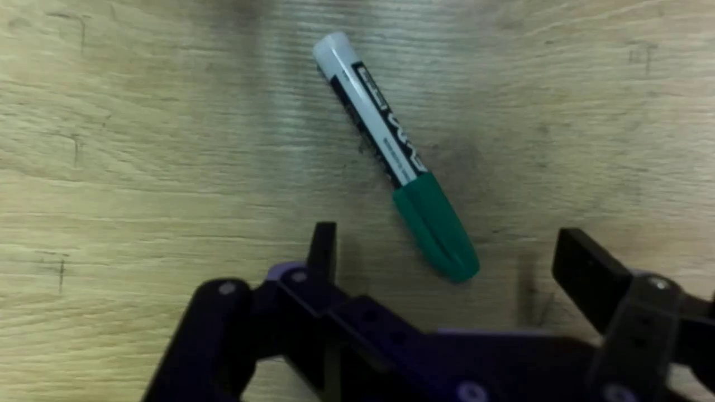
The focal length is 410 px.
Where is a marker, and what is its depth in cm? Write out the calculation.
Location: (423, 204)
Edge pixels: (327, 36), (465, 280)
Apparent size = √((465 − 327)² + (280 − 36)²) = 280 px
Real size ≈ 12.6 cm
Distance from the camera = focal length × real size ÷ apparent size = 410 × 12.6 ÷ 280 = 18.4 cm
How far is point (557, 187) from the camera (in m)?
0.199
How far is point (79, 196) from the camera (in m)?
0.207
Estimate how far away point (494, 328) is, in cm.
20.1
